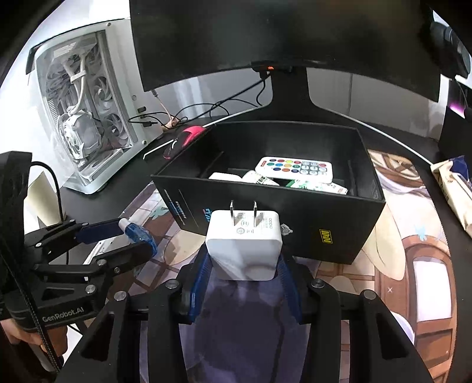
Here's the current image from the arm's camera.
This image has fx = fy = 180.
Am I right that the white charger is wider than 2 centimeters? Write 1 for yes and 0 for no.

1

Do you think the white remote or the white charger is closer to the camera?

The white charger

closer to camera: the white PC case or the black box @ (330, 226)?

The black box

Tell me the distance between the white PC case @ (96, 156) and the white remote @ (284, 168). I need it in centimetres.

Roughly 54.1 centimeters

